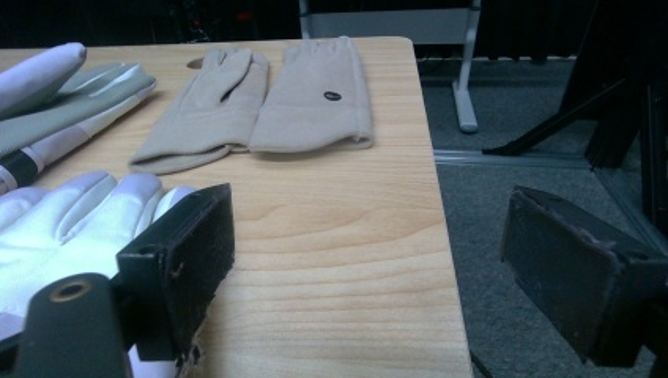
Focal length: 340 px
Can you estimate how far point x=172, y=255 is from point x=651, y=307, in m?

Approx. 0.09 metres

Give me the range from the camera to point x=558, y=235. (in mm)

Approx. 73 millimetres

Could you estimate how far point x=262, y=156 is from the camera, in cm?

Approx. 24 centimetres

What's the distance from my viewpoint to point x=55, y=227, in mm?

Approx. 136 millimetres

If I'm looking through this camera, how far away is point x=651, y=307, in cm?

Approx. 6 centimetres

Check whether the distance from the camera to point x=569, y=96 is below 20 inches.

No

